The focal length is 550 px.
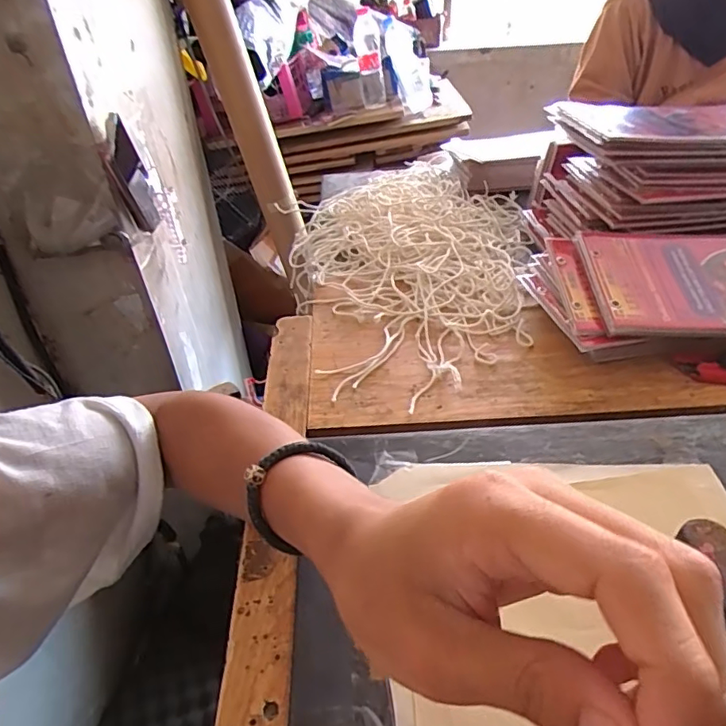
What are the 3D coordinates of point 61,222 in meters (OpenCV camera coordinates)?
(-0.407, -0.190, 0.738)

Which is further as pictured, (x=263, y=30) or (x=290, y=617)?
(x=263, y=30)

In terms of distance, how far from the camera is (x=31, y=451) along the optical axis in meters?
0.31

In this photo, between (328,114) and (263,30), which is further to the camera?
(328,114)

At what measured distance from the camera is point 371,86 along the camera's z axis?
146.4 centimetres

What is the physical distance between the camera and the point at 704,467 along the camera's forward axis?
0.36m

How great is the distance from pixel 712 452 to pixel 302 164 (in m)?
1.36

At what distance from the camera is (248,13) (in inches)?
50.22

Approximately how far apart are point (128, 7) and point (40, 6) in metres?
0.22

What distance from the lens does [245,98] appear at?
4.245ft

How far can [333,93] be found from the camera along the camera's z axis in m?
1.48

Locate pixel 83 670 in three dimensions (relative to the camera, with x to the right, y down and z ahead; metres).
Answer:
(-0.497, 0.547, 0.970)

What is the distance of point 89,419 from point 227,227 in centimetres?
116.0

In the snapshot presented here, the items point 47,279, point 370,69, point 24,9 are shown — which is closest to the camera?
point 24,9

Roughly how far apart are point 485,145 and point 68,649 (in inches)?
42.16

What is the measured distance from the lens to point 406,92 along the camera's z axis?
149.1 centimetres

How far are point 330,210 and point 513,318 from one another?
34.1cm

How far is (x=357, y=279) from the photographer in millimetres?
568

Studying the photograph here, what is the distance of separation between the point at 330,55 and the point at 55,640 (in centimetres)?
150.9

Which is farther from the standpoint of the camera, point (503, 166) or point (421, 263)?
point (503, 166)

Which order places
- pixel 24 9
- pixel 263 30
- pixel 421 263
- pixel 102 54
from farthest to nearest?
pixel 263 30, pixel 102 54, pixel 24 9, pixel 421 263

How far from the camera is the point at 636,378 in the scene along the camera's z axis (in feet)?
1.43

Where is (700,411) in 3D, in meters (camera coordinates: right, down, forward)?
(0.249, 0.036, 0.403)
